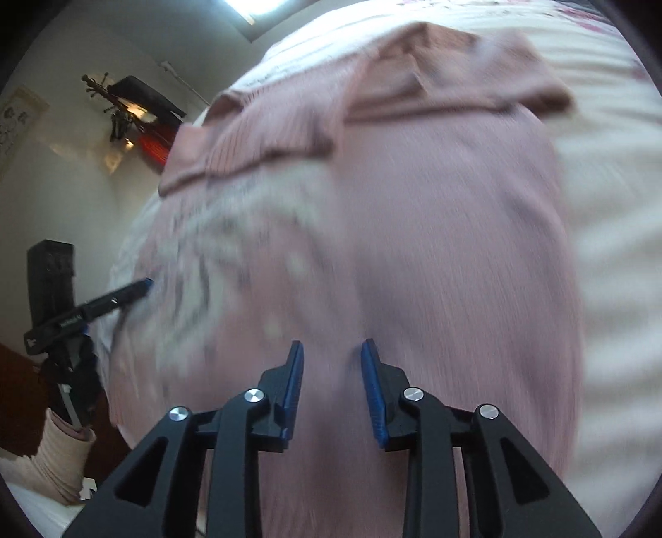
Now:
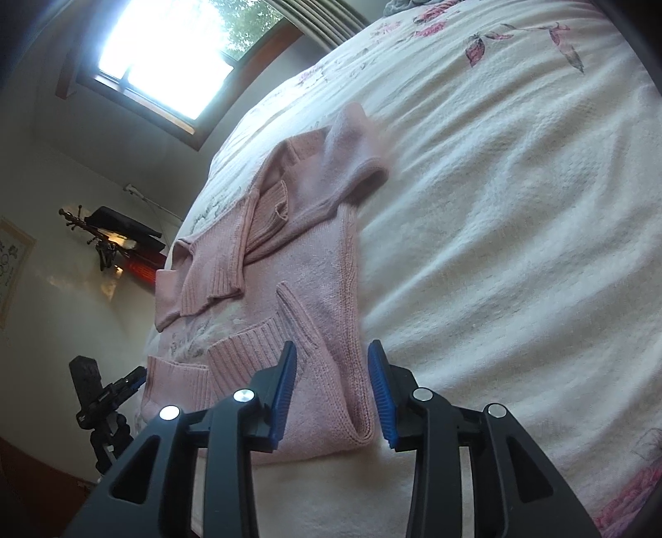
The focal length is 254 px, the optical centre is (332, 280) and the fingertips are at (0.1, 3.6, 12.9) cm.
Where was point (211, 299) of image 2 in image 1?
[269, 152]
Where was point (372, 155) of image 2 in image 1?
[557, 80]
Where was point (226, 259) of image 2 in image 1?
[317, 105]
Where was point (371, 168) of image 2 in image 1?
[558, 90]
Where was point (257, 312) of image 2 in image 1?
[362, 182]
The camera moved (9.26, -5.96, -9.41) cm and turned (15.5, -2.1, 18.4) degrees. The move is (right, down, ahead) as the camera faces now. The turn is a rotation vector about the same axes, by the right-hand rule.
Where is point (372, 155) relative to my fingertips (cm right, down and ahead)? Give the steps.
Match in image 1: (557, 80)
Lens distortion: too large to triangulate
Estimated depth: about 22.5 cm
Right of the camera: about 3.8 cm
Down from the camera: about -12.2 cm
From the fingertips = (right, down, depth) - fingertips = (3.8, -12.2, 22.5) - (0.1, 3.6, 12.9) = (3.7, -15.8, 9.6) cm
Between the fingers? no
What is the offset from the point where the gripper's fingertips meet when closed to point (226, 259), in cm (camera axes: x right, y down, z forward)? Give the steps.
Match in image 1: (317, 105)
Lens distortion: large, but it has little effect on this depth
With the camera's turn undone = (317, 105) rotated by (-15.5, 2.1, -18.4) degrees = (290, 202)
Shift in x = 290 - 226 = 64 px
Pixels from centre = 290 - 332 = -42 px
Depth = (focal length * move right - pixels from centre * move ahead) / shift = (254 * 9.26 - (-42) * (-9.41)) / 64 = (2352.04 - 395.22) / 64 = 1956.82 / 64 = 30.6 cm
Right of the camera: about -13.7 cm
Down from the camera: about -2.7 cm
From the fingertips = (right, down, depth) - fingertips = (-13.7, -2.7, 30.6) - (0.1, 3.6, 12.9) = (-13.8, -6.3, 17.7) cm
Between the fingers? no
